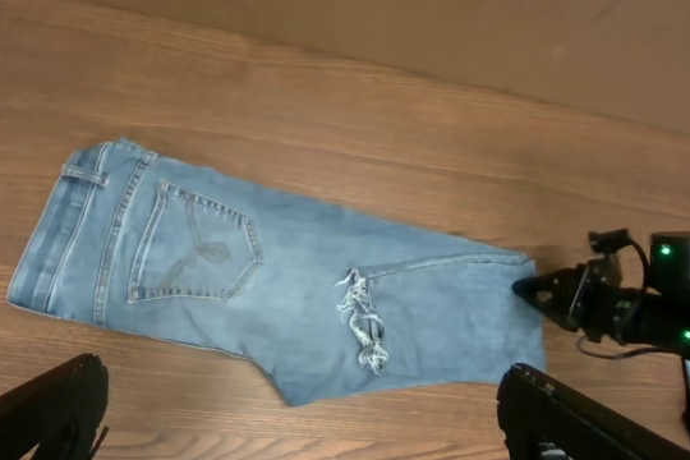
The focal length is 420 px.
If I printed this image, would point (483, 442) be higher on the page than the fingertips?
No.

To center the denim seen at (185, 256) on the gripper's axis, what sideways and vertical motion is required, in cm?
Move 14.7 centimeters left and 18.0 centimeters down.

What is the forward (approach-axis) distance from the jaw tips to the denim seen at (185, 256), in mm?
The denim seen at (185, 256) is 373 millimeters ahead.

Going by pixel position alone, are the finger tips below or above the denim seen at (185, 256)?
In the image, the finger tips are below the denim seen at (185, 256).

